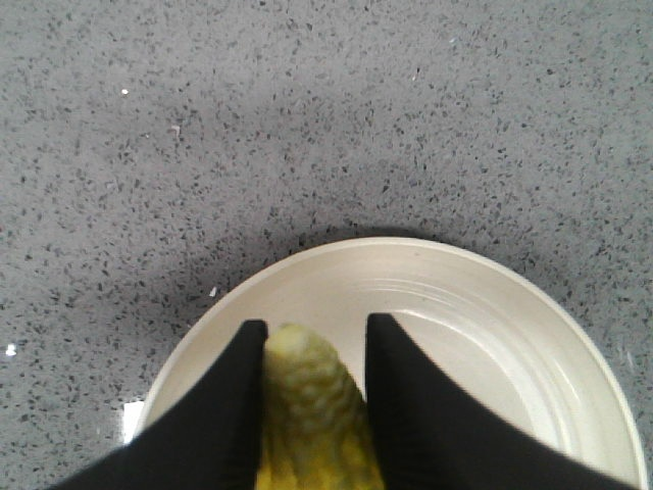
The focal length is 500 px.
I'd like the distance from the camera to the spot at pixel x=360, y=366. about 211 mm
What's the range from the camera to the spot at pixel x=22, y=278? about 212 mm
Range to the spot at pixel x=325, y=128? about 230 mm
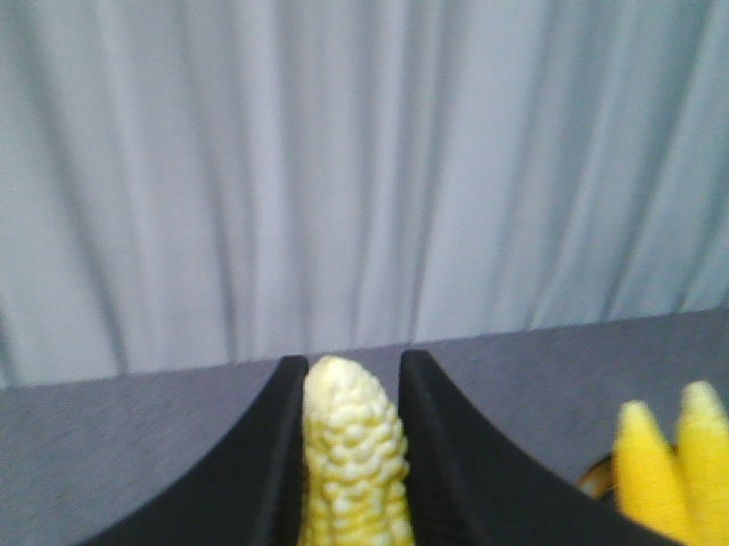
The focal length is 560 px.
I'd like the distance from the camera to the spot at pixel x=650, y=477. about 419 mm
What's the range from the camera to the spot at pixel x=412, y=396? about 96 mm
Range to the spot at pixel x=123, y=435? about 606 mm
